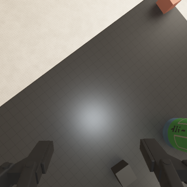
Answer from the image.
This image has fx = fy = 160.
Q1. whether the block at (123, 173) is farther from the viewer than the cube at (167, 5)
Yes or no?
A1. no

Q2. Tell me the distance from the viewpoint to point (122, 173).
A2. 0.253m or so.

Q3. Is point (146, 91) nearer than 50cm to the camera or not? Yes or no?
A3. yes

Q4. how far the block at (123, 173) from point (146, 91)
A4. roughly 0.154m

